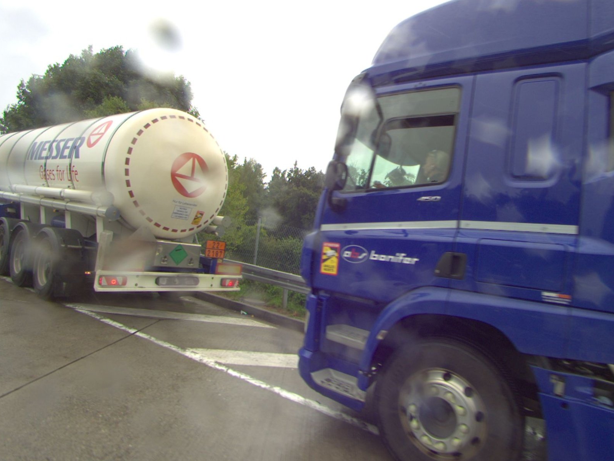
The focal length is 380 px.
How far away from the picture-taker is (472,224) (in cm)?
240

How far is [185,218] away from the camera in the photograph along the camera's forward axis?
20.8ft

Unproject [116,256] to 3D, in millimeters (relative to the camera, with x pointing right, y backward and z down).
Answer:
(-2556, -5270, 339)

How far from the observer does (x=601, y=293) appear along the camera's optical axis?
78.8 inches

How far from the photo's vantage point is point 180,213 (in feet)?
20.4

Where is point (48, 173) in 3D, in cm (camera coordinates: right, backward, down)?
(-468, -721, -99)

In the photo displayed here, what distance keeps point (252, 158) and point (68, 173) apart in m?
70.3

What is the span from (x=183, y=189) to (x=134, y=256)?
4.18 ft

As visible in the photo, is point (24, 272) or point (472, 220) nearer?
point (472, 220)

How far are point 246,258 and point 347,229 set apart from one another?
42.1m

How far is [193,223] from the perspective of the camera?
6.47 metres

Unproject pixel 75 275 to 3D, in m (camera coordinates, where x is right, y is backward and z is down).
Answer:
(-2.96, -5.05, 0.56)

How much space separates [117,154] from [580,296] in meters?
5.80

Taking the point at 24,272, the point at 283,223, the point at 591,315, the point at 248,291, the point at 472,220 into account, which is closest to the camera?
the point at 591,315

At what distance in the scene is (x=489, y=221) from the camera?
2.36 metres

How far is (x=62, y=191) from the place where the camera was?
646cm

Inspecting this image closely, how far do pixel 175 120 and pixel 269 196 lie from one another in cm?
6841

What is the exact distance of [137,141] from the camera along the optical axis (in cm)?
570

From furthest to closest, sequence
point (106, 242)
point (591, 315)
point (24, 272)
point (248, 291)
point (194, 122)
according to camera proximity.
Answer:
point (248, 291)
point (24, 272)
point (194, 122)
point (106, 242)
point (591, 315)

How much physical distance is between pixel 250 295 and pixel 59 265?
373 cm

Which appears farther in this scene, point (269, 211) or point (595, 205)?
point (269, 211)

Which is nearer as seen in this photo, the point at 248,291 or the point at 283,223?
the point at 248,291

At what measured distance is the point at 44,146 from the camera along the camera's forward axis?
24.9 feet
